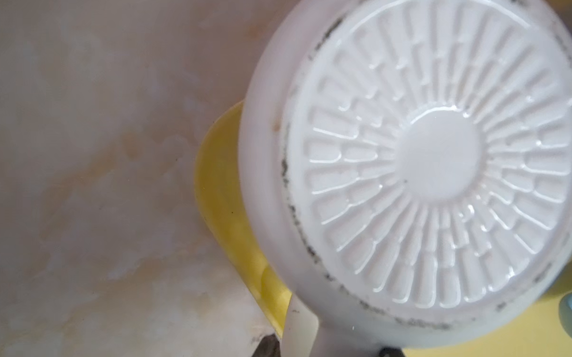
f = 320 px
Prompt: Does the surface at (x=125, y=314) appear closer to the camera than the white mug at (x=429, y=160) in this picture?
1: Yes 2: No
Response: 2

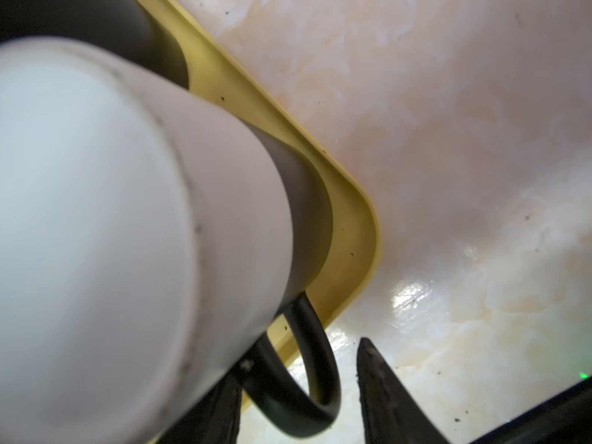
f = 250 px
Prompt: Does the surface at (x=315, y=26) appear closer to the camera than the black handle at (x=319, y=377) in this picture?
1: Yes 2: No
Response: 2

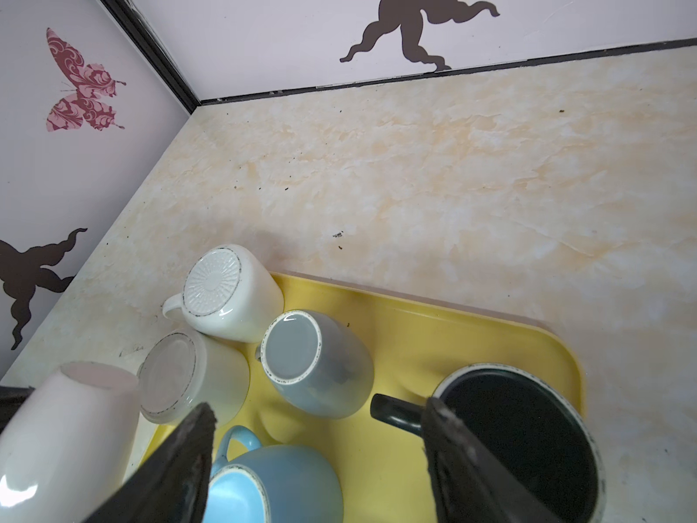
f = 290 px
Prompt: Does the surface at (x=321, y=139) appear closer to the camera than the upright black mug at (x=521, y=430) in this picture?
1: Yes 2: No
Response: 2

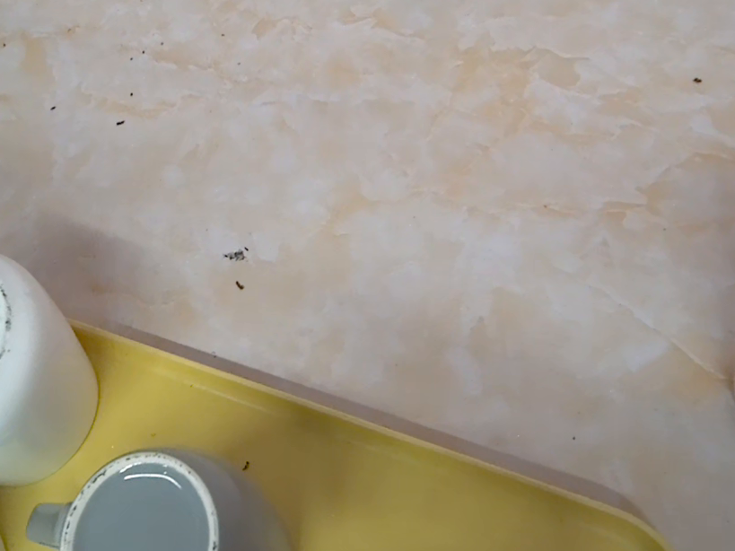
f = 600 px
Prompt: Does the surface at (x=312, y=28) appear closer to the camera than the surface at (x=493, y=220) in this picture?
1: No 2: Yes
Response: 1

